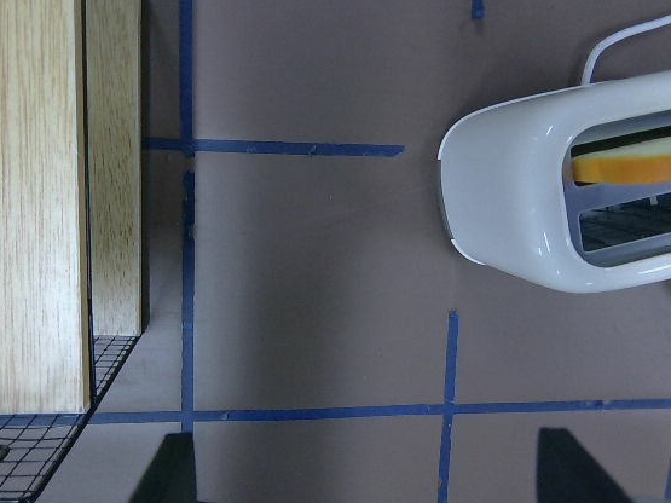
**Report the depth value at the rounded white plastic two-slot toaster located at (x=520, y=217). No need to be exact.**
About 14 inches

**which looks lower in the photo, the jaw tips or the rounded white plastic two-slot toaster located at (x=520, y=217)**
The jaw tips

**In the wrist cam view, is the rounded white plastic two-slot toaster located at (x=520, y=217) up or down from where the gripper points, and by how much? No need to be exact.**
Up: 2 inches

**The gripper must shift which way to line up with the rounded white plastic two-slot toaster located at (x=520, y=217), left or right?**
Right

